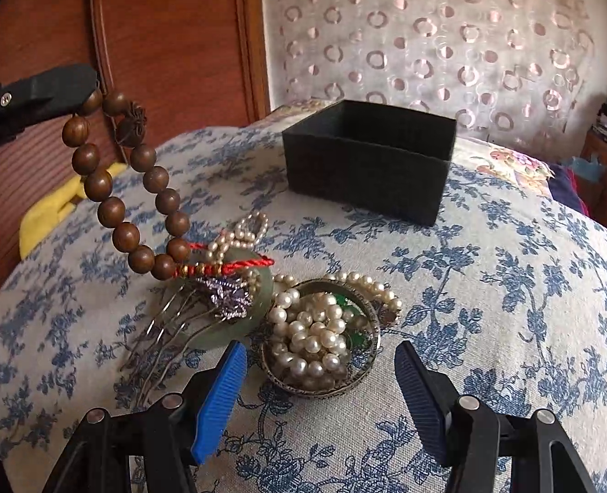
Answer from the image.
which one is more distant the silver hair comb at pixel (x=171, y=333) or the open black box at pixel (x=370, y=159)
open black box

does the spot at pixel (x=305, y=326) exceed 5 cm in distance from the camera
(yes/no)
Yes

Which is farther away in this picture, the spot at pixel (x=519, y=243) or the blue-flowered cloth at pixel (x=528, y=310)?
spot at pixel (x=519, y=243)

Under 20 cm from the camera, the spot at pixel (x=286, y=399)? (yes/no)
Yes

Find the distance between the spot at pixel (x=87, y=296) and the camera. In cm, please.
17.4

What is the Euclidean distance between the spot at pixel (x=87, y=296) and the silver hair comb at pixel (x=171, y=333), in cm?
10.2

What's the spatial distance between the spot at pixel (x=117, y=376) and the blue-flowered cloth at pixel (x=528, y=310), in cm?
25.8

